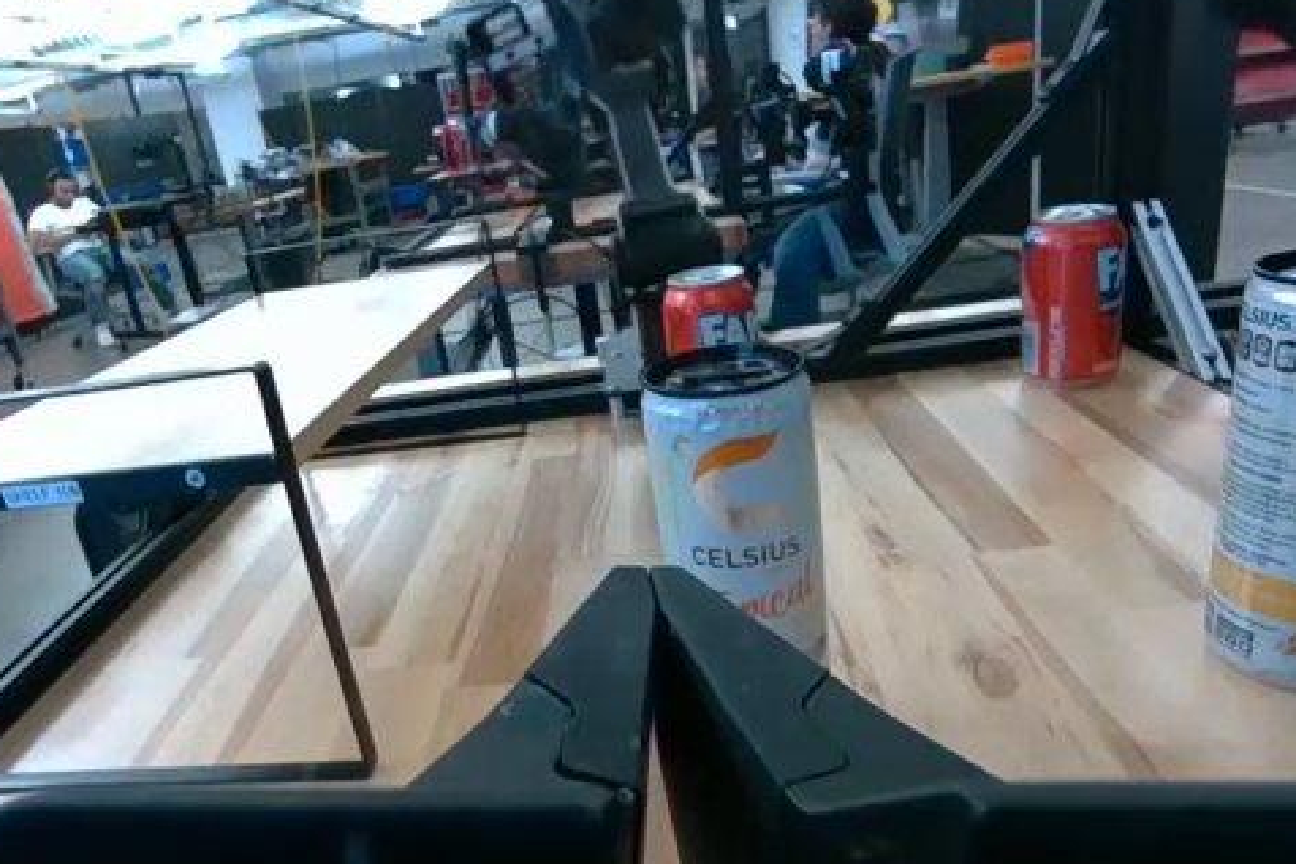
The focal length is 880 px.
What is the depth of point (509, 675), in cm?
42.4
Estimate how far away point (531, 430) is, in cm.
75.6
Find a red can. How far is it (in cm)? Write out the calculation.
Pixel: (1077, 240)
Endpoints: (1074, 205), (1074, 381)
Apparent size = 381 - 205 = 176 px
True size ≈ 12.8 cm
Distance = focal length · true size / apparent size = 880 · 12.8 / 176 = 64.0 cm
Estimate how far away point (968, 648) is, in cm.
38.5
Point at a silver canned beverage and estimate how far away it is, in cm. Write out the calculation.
Pixel: (726, 392)
Endpoints: (658, 511), (815, 498)
Apparent size = √((815 - 658)² + (511 - 498)²) = 158 px
True size ≈ 5.4 cm
Distance = focal length · true size / apparent size = 880 · 5.4 / 158 = 30.1 cm
